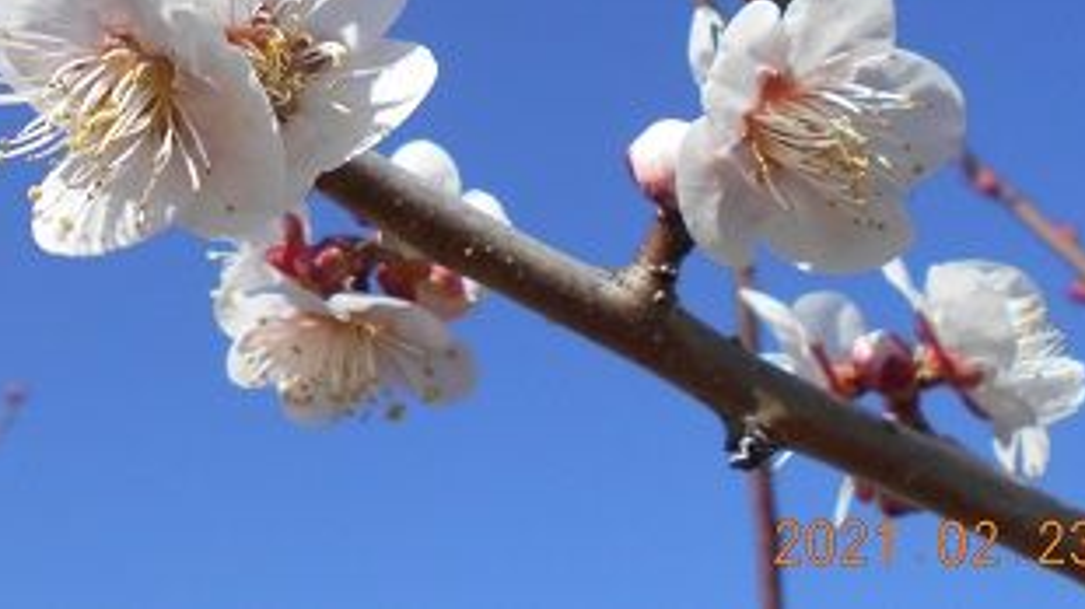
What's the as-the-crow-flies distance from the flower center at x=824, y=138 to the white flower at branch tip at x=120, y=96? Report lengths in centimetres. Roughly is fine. 5 cm
